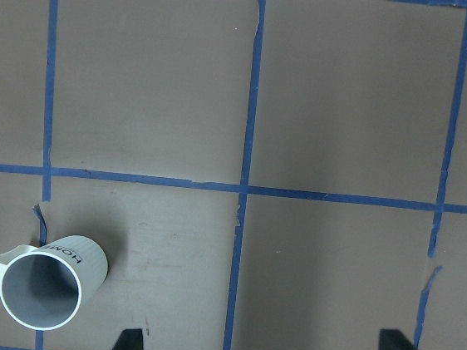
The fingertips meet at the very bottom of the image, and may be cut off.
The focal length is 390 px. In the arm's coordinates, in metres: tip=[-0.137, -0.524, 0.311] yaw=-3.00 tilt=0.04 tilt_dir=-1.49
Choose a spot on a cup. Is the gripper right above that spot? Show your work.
Cup: at (43, 288)
Where the gripper would land: (239, 228)
Offset right in the image ≈ -0.235 m
Offset up in the image ≈ -0.060 m
Image right, in the arm's axes = (cos(yaw), sin(yaw)) = (cos(-3.00), sin(-3.00)) = (-0.990, -0.141)
Image up, in the arm's axes = (-sin(yaw), cos(yaw)) = (0.141, -0.990)
Move = offset right * image right + offset up * image up = -0.235 * (-0.990, -0.141) + (-0.060) * (0.141, -0.990) = (0.224, 0.093) m
Target = tip + move = (-0.137, -0.524) + (0.224, 0.093) = (0.087, -0.431) m
Distance to move = sqrt(0.224^2 + 0.093^2) = 0.243 m
Lined up (within 0.02 m)? 0.243 >= 0.02, so no
